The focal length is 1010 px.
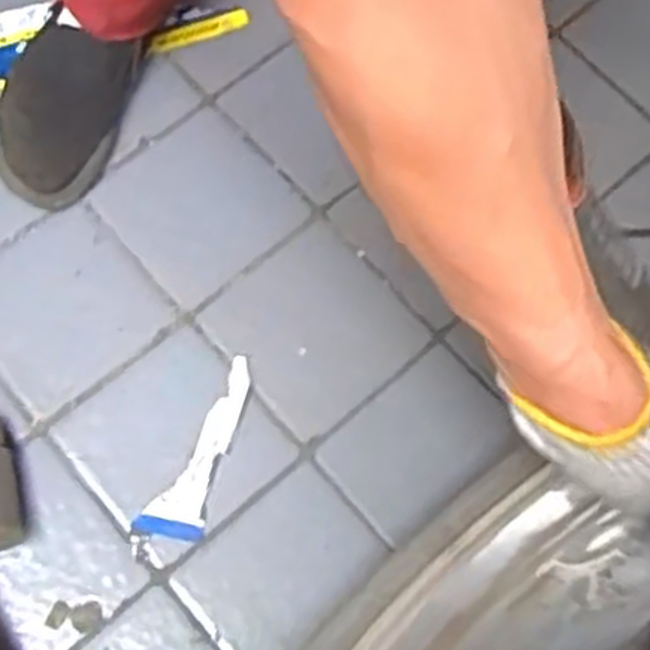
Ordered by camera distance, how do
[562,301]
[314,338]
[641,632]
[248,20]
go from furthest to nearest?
1. [248,20]
2. [314,338]
3. [641,632]
4. [562,301]

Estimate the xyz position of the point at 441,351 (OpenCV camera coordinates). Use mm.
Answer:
(99, 23, 873)

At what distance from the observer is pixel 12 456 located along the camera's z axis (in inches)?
30.39

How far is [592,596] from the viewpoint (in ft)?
2.22

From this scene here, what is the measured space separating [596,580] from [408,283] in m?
0.31

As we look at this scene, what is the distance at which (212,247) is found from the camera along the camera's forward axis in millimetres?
891

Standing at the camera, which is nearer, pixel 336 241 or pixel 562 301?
pixel 562 301

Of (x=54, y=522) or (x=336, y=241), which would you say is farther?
(x=336, y=241)

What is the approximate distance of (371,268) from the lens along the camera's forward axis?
891 millimetres

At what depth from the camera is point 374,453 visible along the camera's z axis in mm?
841

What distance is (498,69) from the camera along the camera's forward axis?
0.35 meters

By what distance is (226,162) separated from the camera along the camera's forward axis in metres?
0.92

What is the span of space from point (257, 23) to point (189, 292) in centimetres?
28.2

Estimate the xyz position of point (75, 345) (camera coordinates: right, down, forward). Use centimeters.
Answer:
(-21.1, 1.8, 84.9)

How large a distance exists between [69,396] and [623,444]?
1.661 feet

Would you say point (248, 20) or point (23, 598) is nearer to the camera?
point (23, 598)

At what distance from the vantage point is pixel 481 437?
0.85 metres

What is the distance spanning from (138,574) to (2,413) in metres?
0.17

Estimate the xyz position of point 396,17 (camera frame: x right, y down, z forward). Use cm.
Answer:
(2.3, -9.8, 32.2)

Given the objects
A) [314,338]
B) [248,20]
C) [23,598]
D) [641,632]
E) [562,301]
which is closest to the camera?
[562,301]

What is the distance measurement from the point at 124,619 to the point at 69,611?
4.2 centimetres

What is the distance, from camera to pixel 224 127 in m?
0.93
